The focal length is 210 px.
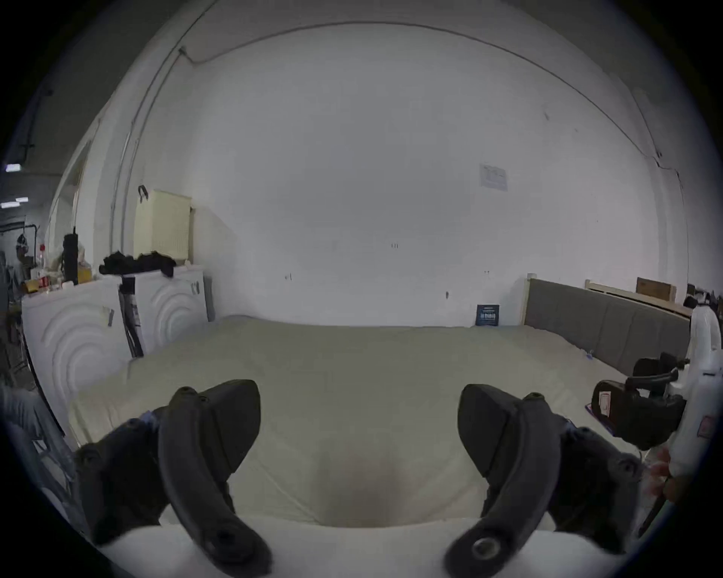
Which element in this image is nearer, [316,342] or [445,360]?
[445,360]

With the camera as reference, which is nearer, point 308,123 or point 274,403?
point 274,403

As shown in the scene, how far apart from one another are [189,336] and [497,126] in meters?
2.324

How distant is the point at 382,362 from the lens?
0.762 metres

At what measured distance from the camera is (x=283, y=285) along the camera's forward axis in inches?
49.71

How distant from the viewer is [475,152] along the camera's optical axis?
3.550 ft

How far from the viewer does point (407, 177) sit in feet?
3.732

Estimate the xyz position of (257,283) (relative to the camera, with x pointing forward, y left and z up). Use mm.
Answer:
(1269, 673, 44)

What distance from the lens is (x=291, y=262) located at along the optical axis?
124.1 centimetres

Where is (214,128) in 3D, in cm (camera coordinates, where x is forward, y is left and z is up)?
(109.5, 117.6, 128.6)

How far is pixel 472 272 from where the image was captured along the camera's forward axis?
120.3 centimetres

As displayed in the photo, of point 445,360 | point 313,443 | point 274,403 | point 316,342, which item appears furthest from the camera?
point 316,342

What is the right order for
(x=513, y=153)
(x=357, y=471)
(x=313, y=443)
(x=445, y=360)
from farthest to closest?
(x=513, y=153), (x=445, y=360), (x=313, y=443), (x=357, y=471)

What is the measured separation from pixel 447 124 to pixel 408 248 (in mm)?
912

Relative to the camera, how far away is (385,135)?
3.603ft

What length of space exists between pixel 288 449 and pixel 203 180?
5.771 ft

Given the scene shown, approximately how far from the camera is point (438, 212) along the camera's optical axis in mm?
1161

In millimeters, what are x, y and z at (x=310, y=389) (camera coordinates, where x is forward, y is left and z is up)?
(573, 152, -294)

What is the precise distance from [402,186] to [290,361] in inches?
42.85

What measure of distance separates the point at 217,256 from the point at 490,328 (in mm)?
1827

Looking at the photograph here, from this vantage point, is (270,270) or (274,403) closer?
(274,403)

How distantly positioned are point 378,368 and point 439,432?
34.1 cm

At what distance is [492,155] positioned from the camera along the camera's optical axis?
3.528 feet
